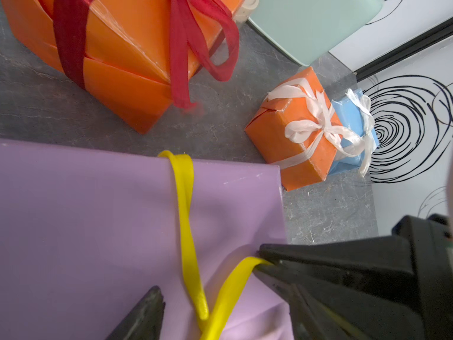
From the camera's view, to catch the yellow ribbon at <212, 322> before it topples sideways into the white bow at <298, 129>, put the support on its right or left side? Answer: right
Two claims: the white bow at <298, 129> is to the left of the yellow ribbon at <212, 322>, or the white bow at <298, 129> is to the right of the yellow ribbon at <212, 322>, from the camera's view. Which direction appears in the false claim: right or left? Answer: left
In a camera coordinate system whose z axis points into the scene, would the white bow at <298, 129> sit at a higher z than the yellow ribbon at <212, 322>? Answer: yes
